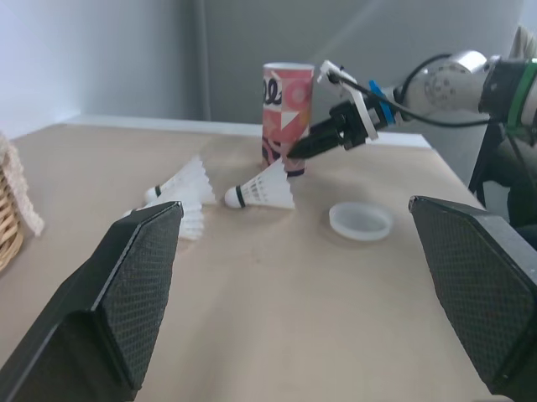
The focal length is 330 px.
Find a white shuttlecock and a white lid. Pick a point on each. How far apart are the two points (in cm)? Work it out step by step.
White shuttlecock: pixel (269, 190), depth ~ 36.6 cm
White lid: pixel (358, 221), depth ~ 36.2 cm
Gap in the image plane ~ 10.4 cm
Depth gap = 36.6 - 36.2 = 0.4 cm
Total distance = sqrt(gap in the image plane**2 + depth gap**2) = sqrt(10.4**2 + 0.4**2) = 10.4 cm
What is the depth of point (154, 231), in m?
0.078
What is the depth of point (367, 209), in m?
0.380
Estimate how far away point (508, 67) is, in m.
0.339
